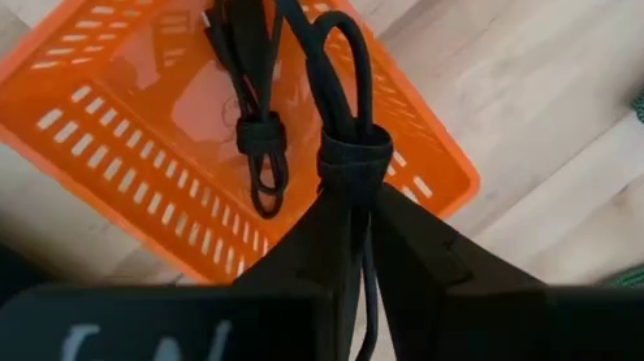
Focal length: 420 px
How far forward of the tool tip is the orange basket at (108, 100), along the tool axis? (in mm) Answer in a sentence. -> The approach depth from the fingertips to the orange basket is about 80 mm.
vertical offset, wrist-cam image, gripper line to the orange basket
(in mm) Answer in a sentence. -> In the tool frame, the up-or-down offset from the tool line to the orange basket is 5 mm up.
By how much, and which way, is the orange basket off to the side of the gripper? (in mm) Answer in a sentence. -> The left/right displacement of the orange basket relative to the tool tip is 105 mm to the left.
